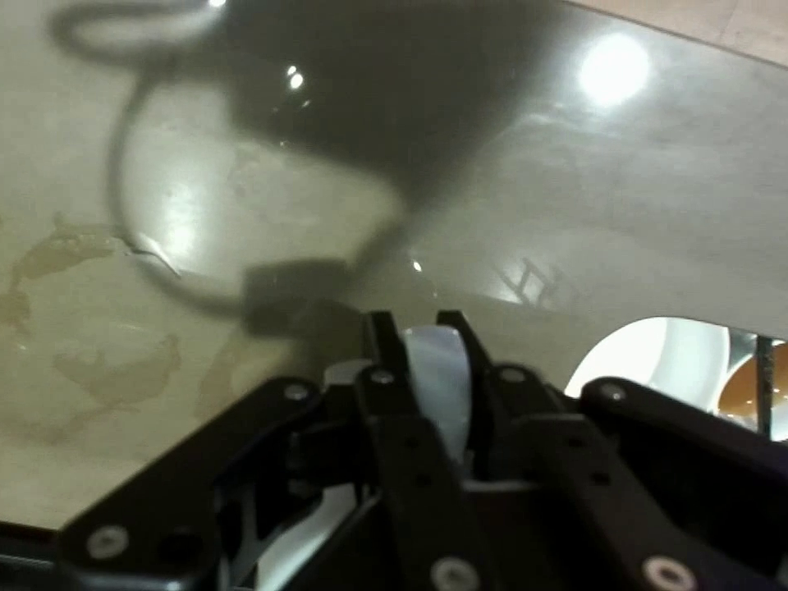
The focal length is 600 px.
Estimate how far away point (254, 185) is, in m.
0.214
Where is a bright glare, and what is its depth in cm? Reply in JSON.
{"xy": [614, 72], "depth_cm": 20.2}
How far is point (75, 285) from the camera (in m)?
0.227
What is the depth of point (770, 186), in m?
0.220
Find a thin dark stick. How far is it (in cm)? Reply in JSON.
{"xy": [763, 345], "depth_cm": 25.0}
